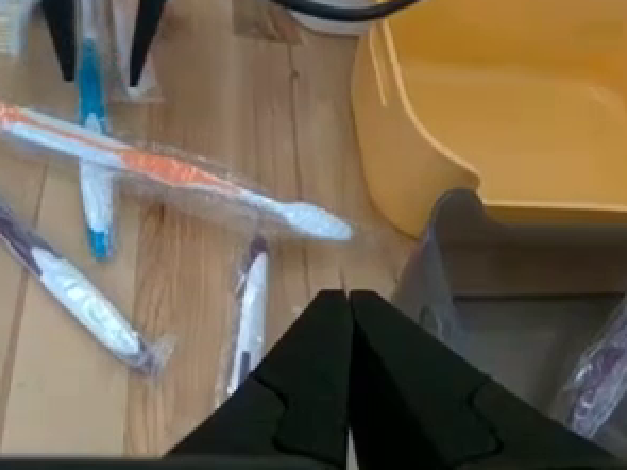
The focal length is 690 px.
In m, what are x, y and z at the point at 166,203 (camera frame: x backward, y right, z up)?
(-0.318, -0.068, 0.015)

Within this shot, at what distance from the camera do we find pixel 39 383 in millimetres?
263

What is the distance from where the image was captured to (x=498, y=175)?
37.8cm

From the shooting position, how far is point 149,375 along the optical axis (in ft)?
0.905

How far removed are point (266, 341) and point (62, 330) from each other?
84 mm

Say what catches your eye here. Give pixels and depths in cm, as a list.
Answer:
- blue toothbrush [90,92]: 32.7 cm

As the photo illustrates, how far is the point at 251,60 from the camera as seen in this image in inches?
14.88

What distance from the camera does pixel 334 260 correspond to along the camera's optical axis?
32.6 cm

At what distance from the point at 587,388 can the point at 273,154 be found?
0.583 ft

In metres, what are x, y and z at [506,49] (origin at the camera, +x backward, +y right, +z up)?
(-0.402, 0.112, 0.108)

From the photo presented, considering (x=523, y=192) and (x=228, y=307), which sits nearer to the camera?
(x=228, y=307)

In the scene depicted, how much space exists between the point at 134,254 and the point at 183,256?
21mm

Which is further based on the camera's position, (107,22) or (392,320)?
(107,22)

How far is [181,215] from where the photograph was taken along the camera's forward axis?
0.317 m

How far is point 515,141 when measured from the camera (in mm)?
395

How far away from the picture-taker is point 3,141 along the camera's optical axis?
0.312m

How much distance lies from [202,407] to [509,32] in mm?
267
